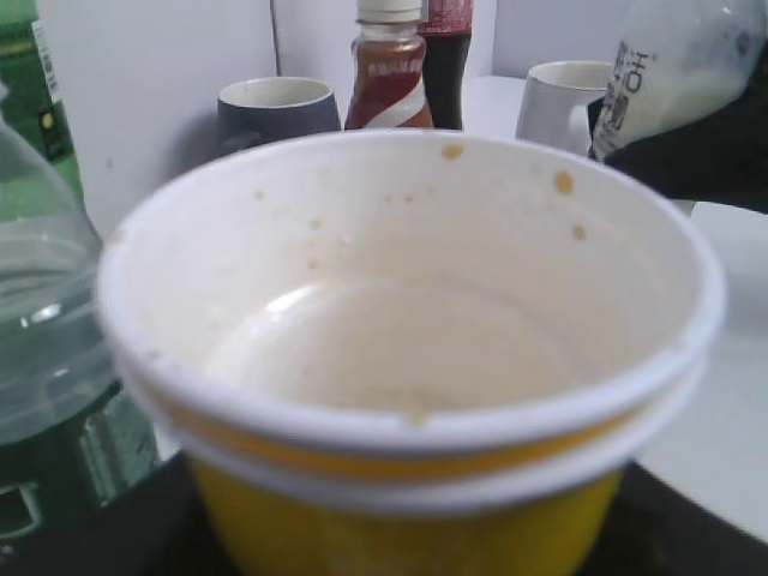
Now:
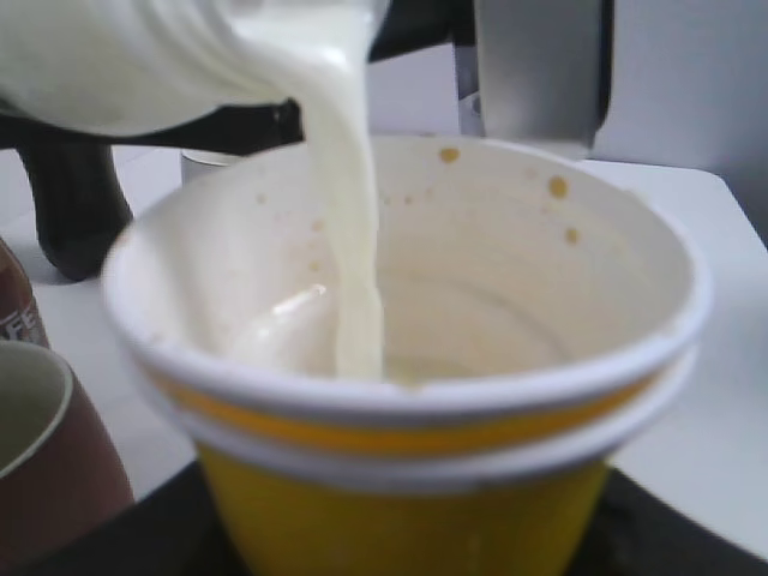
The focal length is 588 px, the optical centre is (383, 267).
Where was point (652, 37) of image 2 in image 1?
out of view
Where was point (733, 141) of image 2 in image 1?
out of view
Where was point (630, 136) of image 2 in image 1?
out of view
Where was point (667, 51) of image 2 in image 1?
out of view
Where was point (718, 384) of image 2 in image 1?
out of view
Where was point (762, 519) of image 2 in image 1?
out of view
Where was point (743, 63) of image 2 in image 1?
out of view
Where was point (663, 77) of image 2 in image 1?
out of view
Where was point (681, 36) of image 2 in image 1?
out of view
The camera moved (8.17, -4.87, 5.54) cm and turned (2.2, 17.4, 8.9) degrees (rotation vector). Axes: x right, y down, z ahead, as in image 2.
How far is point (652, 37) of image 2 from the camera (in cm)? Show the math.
Same point in image 1: out of view, so can't triangulate
Depth by eye: about 54.8 cm
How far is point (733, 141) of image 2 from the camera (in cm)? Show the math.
Same point in image 1: out of view, so can't triangulate
Depth by eye: about 56.9 cm
